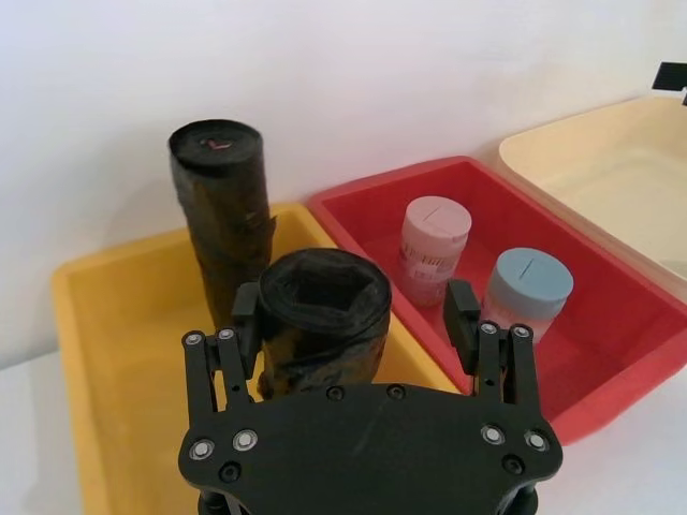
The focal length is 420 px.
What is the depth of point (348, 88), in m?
0.31
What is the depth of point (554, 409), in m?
0.30
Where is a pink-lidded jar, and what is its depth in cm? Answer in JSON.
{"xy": [437, 224], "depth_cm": 32.0}
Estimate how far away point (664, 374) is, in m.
0.25
